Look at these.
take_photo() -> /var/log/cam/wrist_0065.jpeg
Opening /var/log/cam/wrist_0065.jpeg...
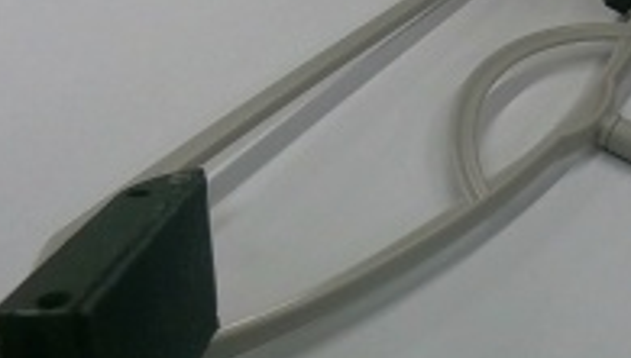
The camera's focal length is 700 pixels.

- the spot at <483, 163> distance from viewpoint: 253 millimeters
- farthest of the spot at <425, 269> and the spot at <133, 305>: the spot at <425, 269>
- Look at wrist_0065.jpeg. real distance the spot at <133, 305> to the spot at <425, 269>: 156 millimeters
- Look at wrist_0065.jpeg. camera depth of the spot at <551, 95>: 276 millimeters
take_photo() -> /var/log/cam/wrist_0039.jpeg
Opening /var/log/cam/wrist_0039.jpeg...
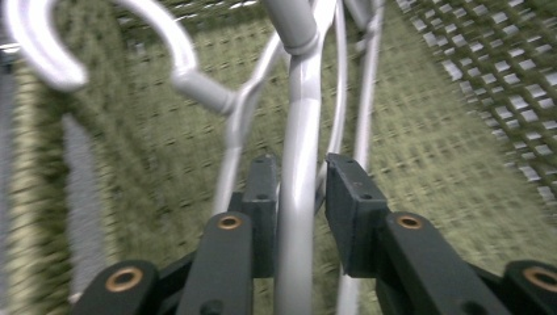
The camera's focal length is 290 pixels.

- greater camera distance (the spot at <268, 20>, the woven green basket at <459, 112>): the spot at <268, 20>
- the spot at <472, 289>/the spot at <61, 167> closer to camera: the spot at <472, 289>
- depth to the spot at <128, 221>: 145 millimeters
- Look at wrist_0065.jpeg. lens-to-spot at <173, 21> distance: 337 millimeters
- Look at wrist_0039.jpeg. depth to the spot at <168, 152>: 219 millimeters
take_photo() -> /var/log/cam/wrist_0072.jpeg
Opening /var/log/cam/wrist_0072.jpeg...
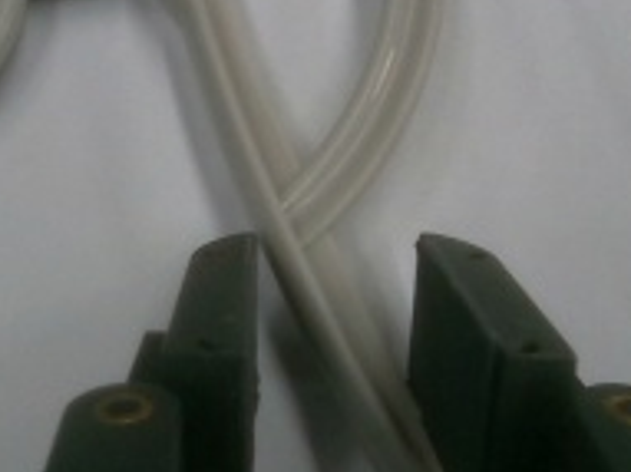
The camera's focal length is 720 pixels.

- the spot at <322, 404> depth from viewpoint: 96 millimeters
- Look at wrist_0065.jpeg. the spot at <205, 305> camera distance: 96 millimeters
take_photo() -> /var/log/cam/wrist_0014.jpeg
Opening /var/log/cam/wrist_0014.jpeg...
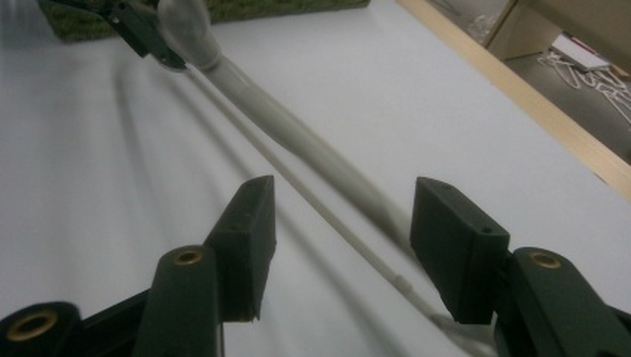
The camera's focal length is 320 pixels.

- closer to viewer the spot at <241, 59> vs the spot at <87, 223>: the spot at <87, 223>
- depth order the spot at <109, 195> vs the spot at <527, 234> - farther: the spot at <527, 234>
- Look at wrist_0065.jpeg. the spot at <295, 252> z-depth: 233 millimeters
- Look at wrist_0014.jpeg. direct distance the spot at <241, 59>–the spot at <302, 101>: 85 millimeters
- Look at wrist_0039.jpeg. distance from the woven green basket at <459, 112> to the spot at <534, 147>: 55 millimeters
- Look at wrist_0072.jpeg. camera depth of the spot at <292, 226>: 101 millimeters
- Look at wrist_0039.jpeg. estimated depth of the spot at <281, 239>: 85 millimeters
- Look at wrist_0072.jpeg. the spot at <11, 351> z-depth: 109 millimeters
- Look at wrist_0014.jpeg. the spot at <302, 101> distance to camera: 320 millimeters
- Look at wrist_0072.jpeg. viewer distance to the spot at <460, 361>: 80 millimeters
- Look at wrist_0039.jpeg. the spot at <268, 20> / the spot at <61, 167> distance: 226 millimeters
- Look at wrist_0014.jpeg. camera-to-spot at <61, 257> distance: 200 millimeters
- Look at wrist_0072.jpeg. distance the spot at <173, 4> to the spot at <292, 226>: 44 millimeters
